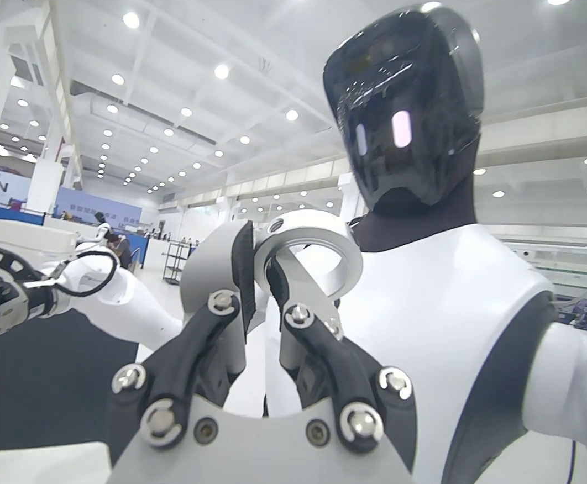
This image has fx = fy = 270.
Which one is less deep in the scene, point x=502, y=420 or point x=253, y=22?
The nearer one is point x=502, y=420.

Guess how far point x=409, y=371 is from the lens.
Close to 0.21m.

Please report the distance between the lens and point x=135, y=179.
That's 7.41m.

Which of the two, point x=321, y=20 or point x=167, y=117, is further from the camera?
The more distant is point x=167, y=117.

